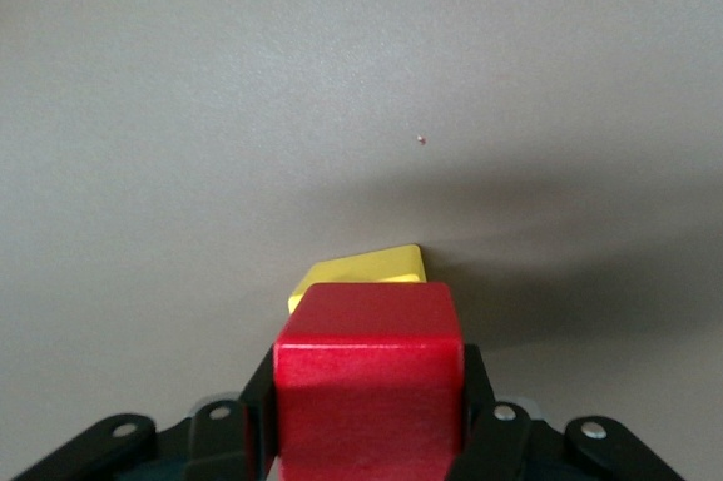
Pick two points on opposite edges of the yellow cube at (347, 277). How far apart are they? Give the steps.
Physical span ≈ 5.4 cm
Edge pixels: (292, 290), (423, 260)
Span in pixels = √((423 - 292)² + (290 - 260)²) = 134 px
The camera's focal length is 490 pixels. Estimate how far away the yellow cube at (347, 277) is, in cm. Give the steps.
Distance from the camera = focal length × physical span / span in pixels = 490 × 5.4 / 134 = 19.7 cm
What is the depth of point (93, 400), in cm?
23.7
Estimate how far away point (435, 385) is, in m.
0.124
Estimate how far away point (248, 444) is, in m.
0.104
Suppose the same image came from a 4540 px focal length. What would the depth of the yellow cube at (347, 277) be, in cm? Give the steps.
Distance from the camera = focal length × physical span / span in pixels = 4540 × 5.4 / 134 = 183.0 cm
